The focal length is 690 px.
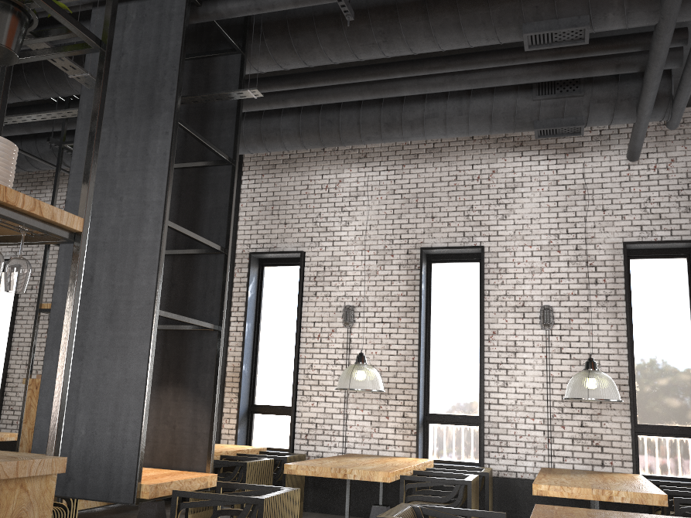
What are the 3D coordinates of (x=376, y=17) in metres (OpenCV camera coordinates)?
(0.26, -2.01, 5.69)

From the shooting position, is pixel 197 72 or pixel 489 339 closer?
pixel 197 72

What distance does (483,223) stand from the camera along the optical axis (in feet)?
28.6

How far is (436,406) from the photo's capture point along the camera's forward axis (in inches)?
343

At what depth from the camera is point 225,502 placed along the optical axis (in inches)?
169

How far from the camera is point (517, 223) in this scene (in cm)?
859

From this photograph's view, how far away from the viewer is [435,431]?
8.64 meters

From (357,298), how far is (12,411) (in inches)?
221

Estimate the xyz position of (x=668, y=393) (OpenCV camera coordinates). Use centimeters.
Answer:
(369, 154, 796)

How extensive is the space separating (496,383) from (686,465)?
7.26 feet

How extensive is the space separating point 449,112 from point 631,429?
160 inches

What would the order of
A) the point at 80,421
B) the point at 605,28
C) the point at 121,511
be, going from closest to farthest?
the point at 80,421, the point at 605,28, the point at 121,511

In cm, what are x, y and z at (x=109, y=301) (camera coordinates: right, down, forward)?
(-160, 29, 462)

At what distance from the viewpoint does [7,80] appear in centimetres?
329

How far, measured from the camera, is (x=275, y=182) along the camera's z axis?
976cm

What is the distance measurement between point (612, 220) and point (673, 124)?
152cm

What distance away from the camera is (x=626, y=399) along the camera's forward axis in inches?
307

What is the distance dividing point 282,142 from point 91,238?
12.1ft

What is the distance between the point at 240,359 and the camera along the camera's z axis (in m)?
9.32

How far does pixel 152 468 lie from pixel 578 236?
5.59 meters

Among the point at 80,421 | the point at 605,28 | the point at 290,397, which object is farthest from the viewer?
the point at 290,397

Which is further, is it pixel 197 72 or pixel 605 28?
pixel 197 72

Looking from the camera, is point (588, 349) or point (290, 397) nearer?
point (588, 349)
